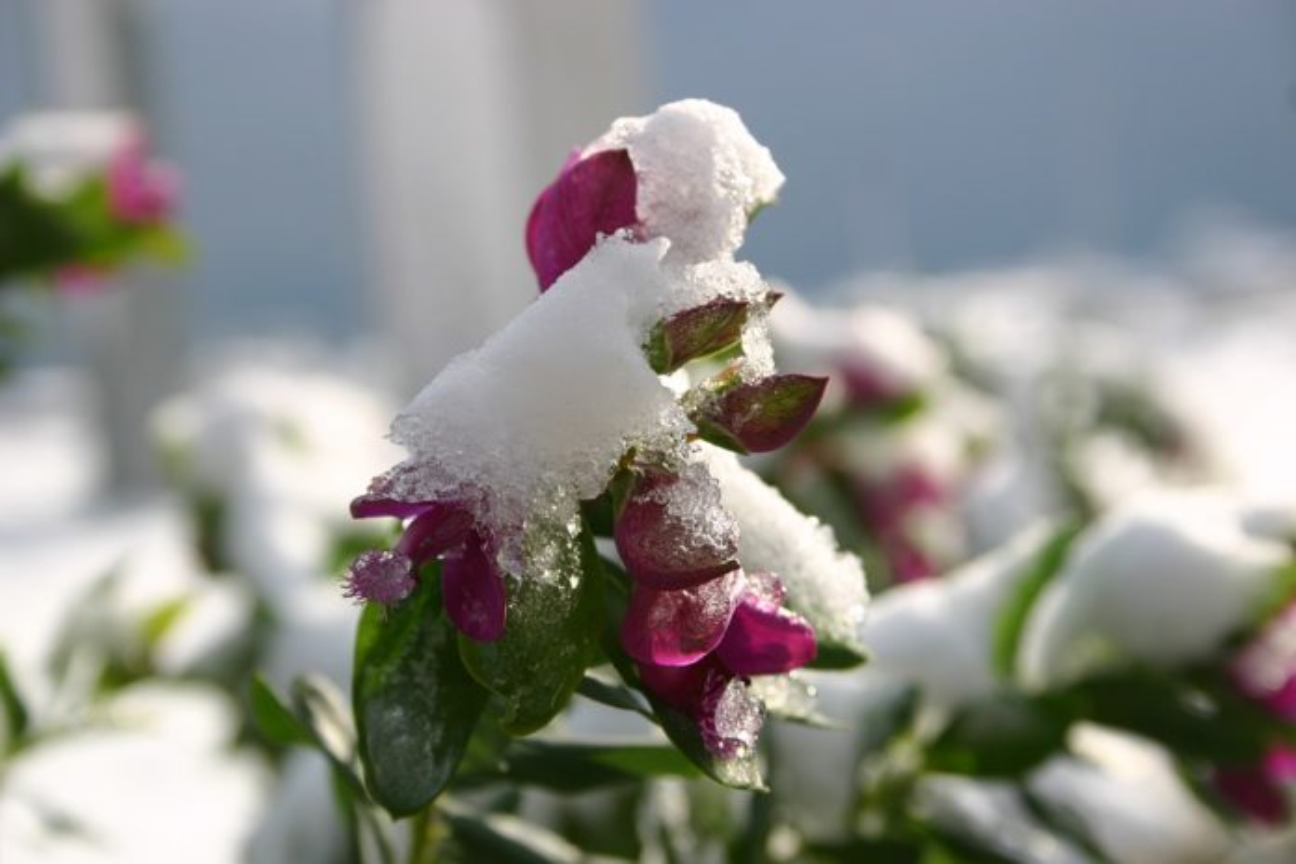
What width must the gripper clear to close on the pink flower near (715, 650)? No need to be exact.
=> 2 cm.
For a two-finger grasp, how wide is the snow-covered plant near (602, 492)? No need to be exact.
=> 5 cm.
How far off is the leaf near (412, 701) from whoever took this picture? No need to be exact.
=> 24 cm.
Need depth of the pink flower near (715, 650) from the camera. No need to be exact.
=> 23 cm.
